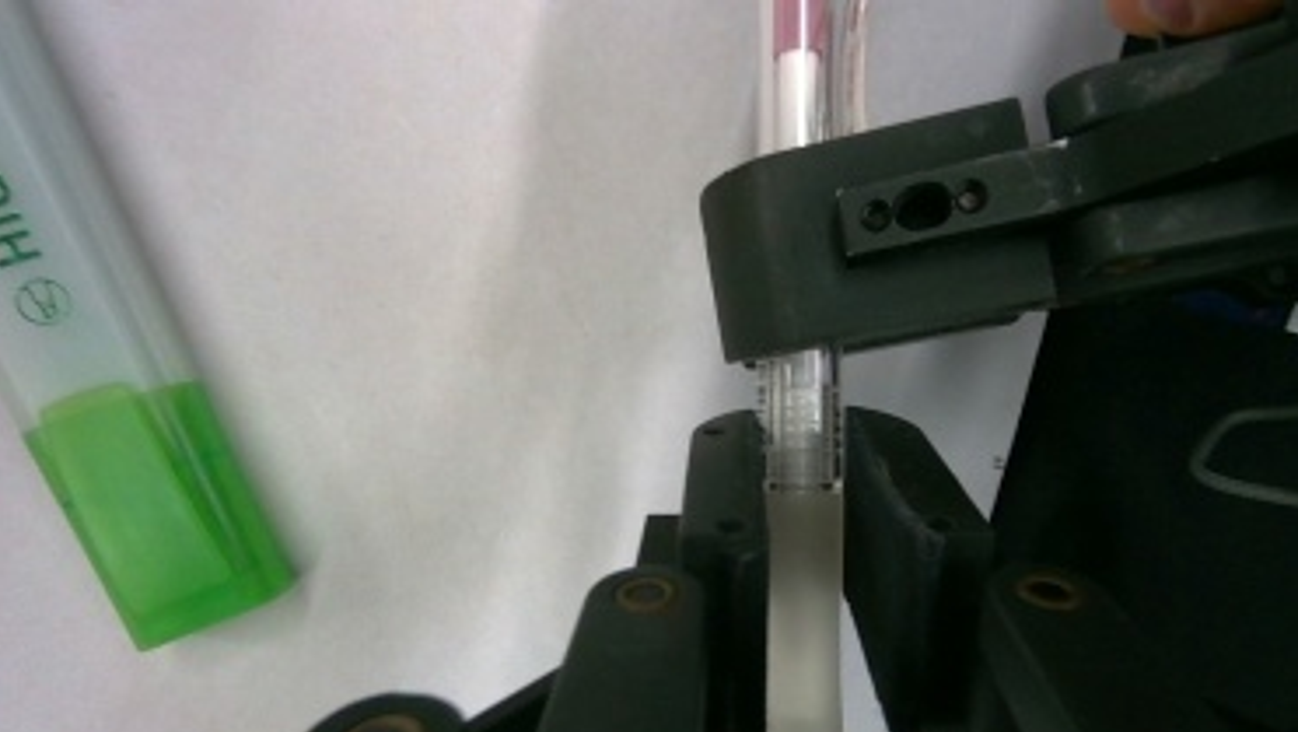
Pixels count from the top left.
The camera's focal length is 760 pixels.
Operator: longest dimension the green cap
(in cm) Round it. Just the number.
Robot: 4
